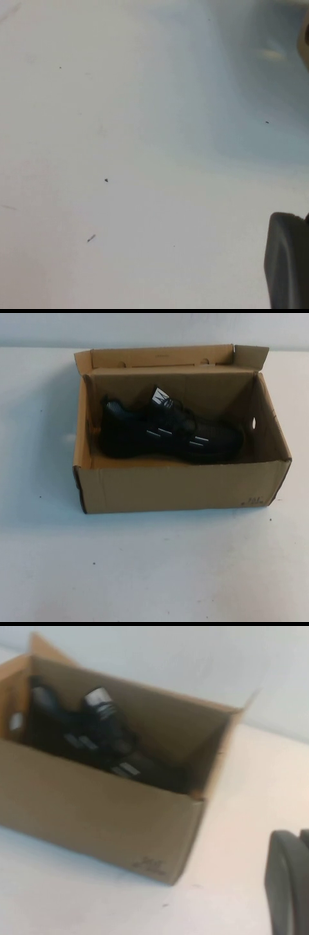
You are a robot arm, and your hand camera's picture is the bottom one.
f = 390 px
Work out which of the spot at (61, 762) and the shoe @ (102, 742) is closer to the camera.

The spot at (61, 762).

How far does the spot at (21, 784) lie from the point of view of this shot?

39.1 centimetres.

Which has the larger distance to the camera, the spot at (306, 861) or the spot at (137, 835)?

The spot at (137, 835).

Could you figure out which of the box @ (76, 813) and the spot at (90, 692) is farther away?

The spot at (90, 692).

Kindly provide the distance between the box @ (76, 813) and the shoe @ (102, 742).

14.4 centimetres.

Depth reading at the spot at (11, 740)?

58.8 centimetres.

